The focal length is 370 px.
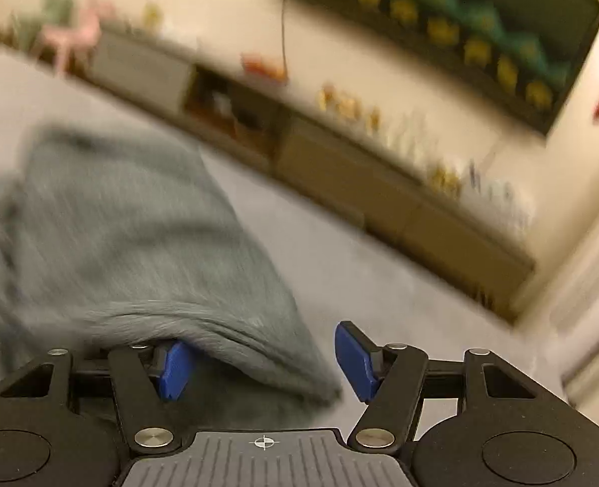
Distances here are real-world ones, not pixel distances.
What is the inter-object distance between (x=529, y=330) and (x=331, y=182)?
117.1 cm

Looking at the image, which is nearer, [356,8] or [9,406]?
[9,406]

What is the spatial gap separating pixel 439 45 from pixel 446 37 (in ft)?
0.164

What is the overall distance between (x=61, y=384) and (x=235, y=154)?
1473 mm

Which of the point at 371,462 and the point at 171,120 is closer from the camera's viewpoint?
the point at 371,462

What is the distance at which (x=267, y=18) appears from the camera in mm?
1509

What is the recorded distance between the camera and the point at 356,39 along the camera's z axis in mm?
1461

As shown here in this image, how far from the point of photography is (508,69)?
1.274 m

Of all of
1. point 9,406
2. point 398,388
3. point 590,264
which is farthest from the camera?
point 590,264

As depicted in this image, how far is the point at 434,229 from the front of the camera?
4.451ft

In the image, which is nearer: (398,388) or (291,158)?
(398,388)

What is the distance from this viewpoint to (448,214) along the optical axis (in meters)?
1.334

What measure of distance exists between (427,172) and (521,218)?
0.511 m

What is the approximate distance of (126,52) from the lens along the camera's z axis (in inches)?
54.87

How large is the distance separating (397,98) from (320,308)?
1435 mm

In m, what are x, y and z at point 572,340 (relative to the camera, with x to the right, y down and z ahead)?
(1.216, 0.409, 1.286)

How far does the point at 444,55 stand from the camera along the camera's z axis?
133.1 centimetres

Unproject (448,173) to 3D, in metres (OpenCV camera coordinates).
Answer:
(0.657, -0.306, 1.534)

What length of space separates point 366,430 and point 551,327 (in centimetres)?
178.1

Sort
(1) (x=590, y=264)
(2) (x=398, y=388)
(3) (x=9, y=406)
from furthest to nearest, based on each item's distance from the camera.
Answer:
(1) (x=590, y=264), (2) (x=398, y=388), (3) (x=9, y=406)

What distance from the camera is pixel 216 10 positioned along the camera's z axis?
1.540 metres

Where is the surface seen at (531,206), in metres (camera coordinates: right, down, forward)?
(1.096, -0.179, 1.509)

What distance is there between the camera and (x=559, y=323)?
1357mm
